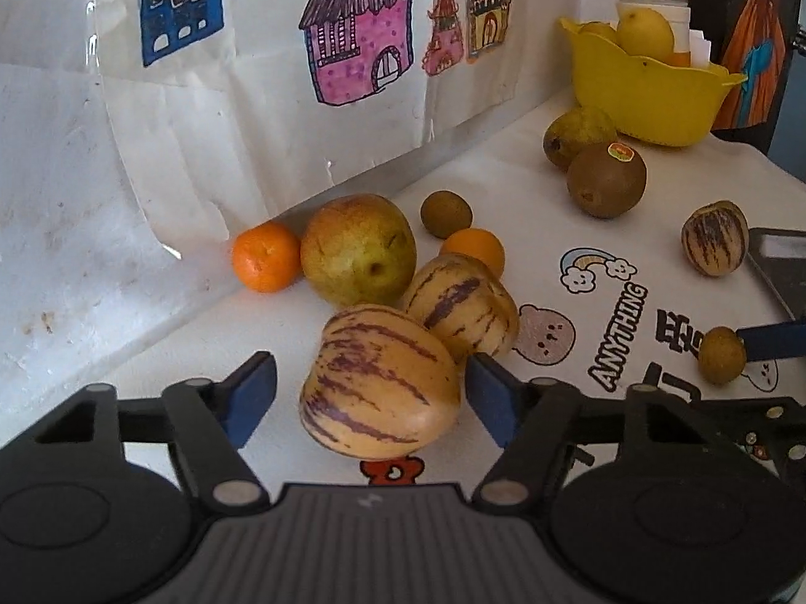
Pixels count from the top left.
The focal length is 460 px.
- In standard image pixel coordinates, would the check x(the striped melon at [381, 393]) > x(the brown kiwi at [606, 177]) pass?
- no
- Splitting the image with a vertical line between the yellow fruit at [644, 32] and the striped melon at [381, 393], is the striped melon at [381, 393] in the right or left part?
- left
